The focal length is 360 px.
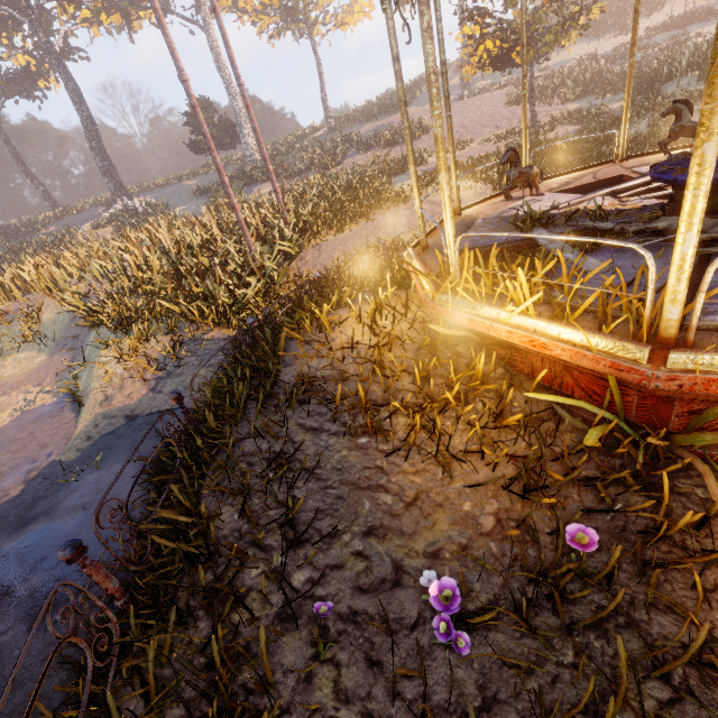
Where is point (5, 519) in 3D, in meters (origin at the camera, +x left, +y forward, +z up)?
(5.33, 5.40, -2.42)

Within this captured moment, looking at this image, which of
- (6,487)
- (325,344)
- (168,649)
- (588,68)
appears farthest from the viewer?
(588,68)

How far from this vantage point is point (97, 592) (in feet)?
13.0

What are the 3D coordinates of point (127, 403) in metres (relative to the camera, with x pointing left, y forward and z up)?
(4.71, 7.29, -0.90)

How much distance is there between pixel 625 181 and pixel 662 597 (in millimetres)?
8091

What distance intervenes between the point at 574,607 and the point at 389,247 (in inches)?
331

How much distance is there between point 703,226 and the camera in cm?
333

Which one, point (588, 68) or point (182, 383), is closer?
point (182, 383)

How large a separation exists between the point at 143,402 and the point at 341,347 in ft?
17.0

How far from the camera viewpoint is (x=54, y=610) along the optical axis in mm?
3889

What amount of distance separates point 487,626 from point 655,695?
2.59 feet

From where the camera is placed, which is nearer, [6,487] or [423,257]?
[423,257]

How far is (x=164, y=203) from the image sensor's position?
3117 centimetres

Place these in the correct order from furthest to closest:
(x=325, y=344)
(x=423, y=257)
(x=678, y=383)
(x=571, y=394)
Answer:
(x=423, y=257) > (x=325, y=344) > (x=571, y=394) > (x=678, y=383)

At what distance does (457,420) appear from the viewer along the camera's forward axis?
3.46 metres

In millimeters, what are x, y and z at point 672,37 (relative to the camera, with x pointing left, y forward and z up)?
(-19543, 22375, 20033)

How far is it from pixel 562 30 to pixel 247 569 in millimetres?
19799

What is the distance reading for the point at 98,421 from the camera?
23.1 feet

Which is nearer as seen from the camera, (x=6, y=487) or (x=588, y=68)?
(x=6, y=487)

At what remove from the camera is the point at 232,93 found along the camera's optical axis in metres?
31.5

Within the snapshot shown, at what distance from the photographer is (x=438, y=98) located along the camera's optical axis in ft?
9.88

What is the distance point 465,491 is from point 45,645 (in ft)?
14.5

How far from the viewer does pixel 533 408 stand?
3.54m
